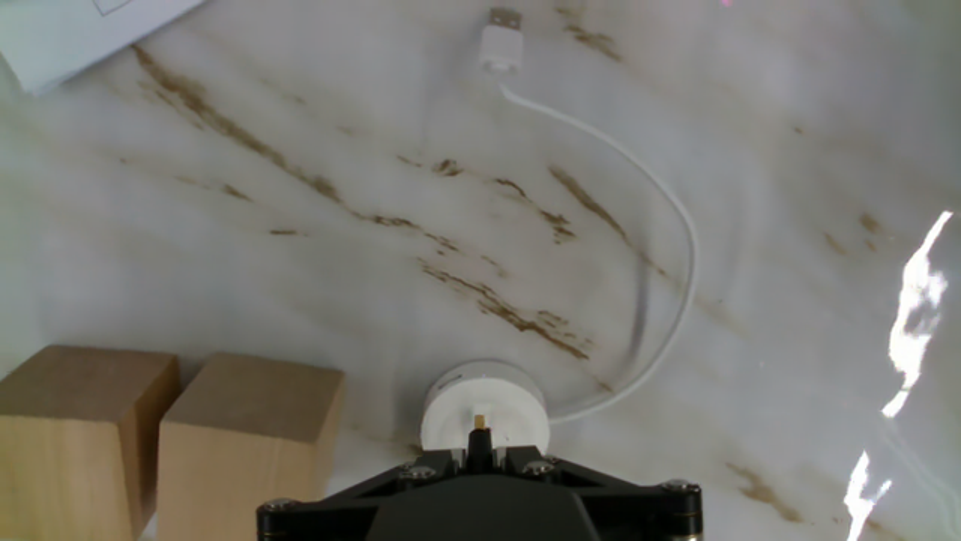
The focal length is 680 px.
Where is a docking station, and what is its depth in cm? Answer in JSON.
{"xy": [482, 408], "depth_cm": 30.4}
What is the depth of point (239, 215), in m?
0.291
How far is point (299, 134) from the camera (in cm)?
27.9
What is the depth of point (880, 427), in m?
0.335
